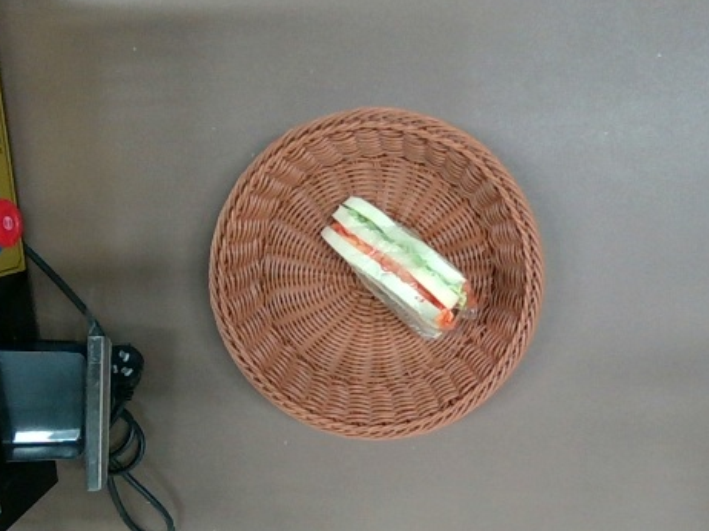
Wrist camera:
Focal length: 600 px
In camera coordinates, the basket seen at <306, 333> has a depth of 576 mm.
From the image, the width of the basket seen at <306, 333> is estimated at 287 mm.
